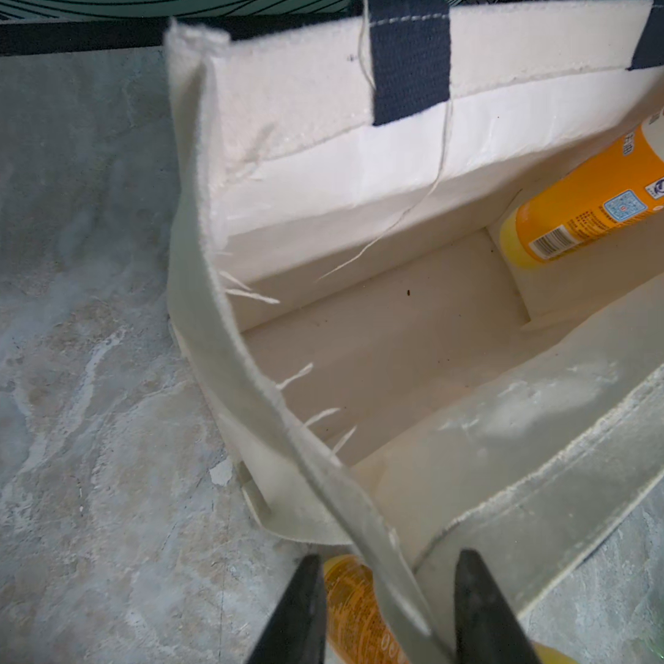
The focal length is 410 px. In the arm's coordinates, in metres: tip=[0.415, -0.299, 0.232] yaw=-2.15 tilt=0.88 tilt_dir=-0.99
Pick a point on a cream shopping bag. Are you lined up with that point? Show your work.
Cream shopping bag: pixel (378, 131)
Where the gripper would land if lowered straight down: (385, 565)
Gap right in the image ≈ 0.001 m
Gap up in the image ≈ 0.123 m
Image right, in the arm's axes = (cos(yaw), sin(yaw)) = (cos(-2.15), sin(-2.15)) = (-0.547, -0.837)
Image up, in the arm's axes = (-sin(yaw), cos(yaw)) = (0.837, -0.547)
Move = gap right · image right + gap up · image up = 0.001 · (-0.547, -0.837) + 0.123 · (0.837, -0.547) = (0.102, -0.068) m
Target = tip + move = (0.415, -0.299) + (0.102, -0.068) = (0.517, -0.367) m
Distance to move = √(0.102² + (-0.068)²) = 0.123 m
Lined up (within 0.02 m)? 0.123 ≥ 0.02, so no
